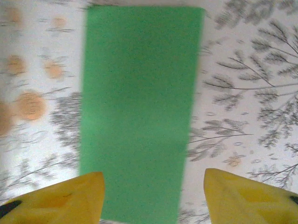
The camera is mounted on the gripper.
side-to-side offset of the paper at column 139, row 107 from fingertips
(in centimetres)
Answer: 1.2 centimetres left
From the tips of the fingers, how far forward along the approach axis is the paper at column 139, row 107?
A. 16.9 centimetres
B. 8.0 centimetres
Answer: B.
